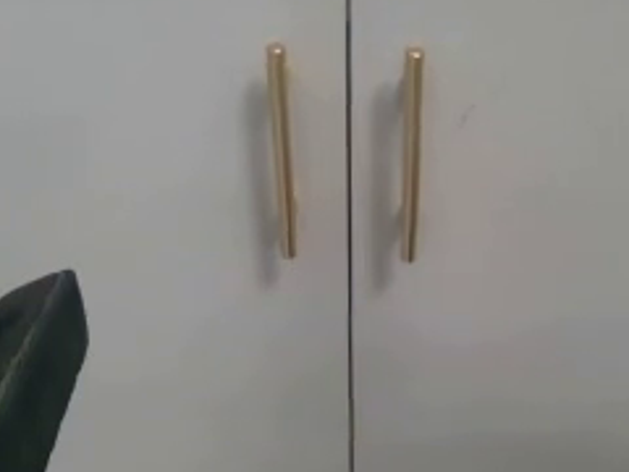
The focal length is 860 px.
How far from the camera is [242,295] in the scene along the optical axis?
0.64 meters

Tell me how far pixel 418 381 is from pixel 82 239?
0.28 m

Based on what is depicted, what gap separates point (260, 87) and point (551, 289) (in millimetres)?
253

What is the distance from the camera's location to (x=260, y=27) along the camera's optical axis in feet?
1.70

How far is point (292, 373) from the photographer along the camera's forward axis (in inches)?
26.85

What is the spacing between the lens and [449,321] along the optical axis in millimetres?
639

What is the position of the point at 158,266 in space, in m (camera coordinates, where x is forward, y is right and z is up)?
(0.628, -0.113, -0.023)

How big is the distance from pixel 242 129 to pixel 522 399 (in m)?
0.32

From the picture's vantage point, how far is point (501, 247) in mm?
598

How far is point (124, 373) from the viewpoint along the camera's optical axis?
2.273 ft

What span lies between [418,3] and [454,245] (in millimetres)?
172

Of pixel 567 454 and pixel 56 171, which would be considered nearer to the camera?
pixel 56 171

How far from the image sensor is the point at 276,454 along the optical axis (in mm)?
741

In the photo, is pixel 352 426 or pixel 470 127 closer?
pixel 470 127

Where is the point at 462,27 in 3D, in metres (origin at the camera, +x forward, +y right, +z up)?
(0.510, 0.086, 0.119)

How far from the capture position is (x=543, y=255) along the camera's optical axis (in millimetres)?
600

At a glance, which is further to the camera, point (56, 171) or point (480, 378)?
point (480, 378)
